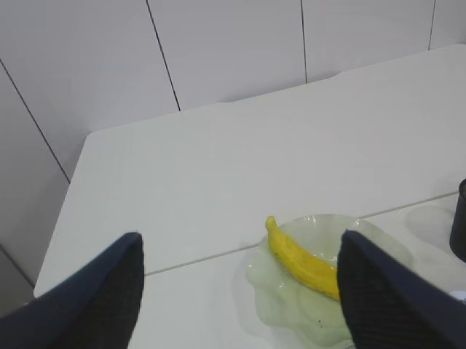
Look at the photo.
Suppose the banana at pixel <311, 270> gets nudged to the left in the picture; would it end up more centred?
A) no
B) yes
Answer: B
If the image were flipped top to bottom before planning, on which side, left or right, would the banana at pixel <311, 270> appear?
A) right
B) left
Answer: A
